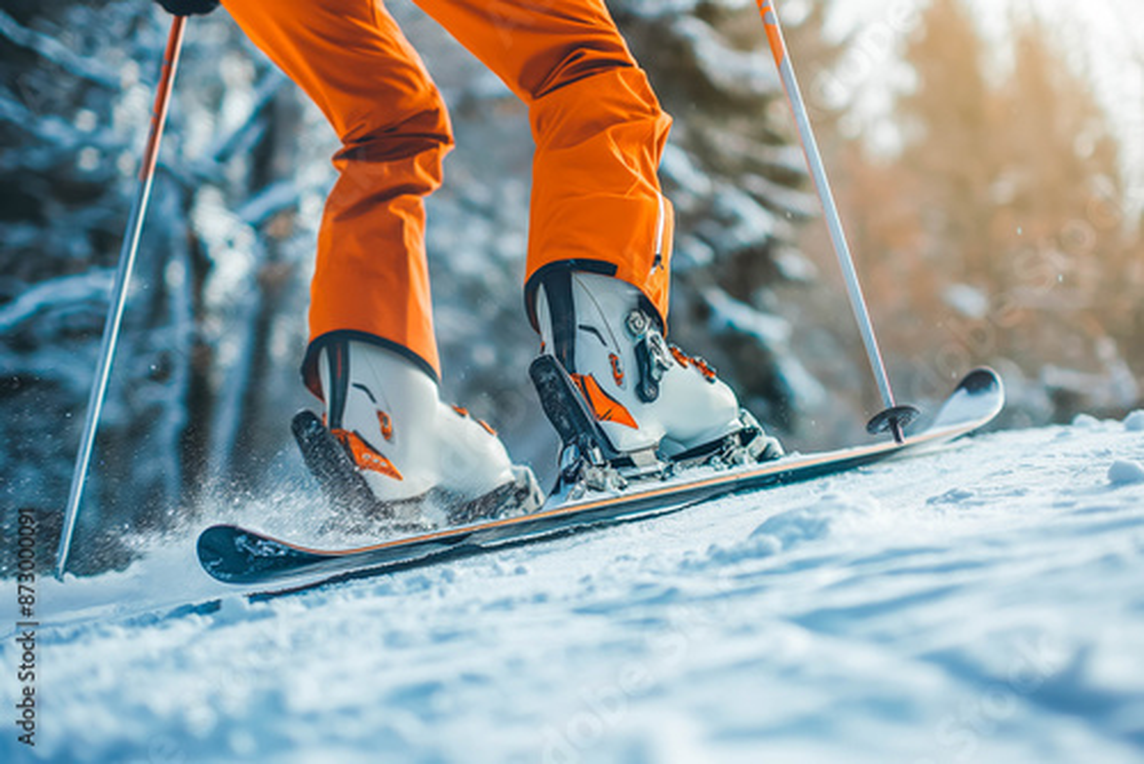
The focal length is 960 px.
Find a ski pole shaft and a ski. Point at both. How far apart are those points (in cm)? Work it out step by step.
Ski pole shaft: at (120, 291), depth ≈ 147.8 cm
Ski: at (575, 506), depth ≈ 117.4 cm
Gap across the image ≈ 75.5 cm
Depth gap = 147.8 - 117.4 = 30.4 cm
Total distance = √(gap across the image² + depth gap²) = √(75.5² + 30.4²) = 81.4 cm
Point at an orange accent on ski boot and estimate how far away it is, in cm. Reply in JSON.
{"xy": [367, 454], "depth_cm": 129.0}
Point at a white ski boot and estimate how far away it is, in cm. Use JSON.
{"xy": [637, 371], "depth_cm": 129.2}
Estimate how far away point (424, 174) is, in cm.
143.5
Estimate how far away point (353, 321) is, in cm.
130.8
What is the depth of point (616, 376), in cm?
128.2
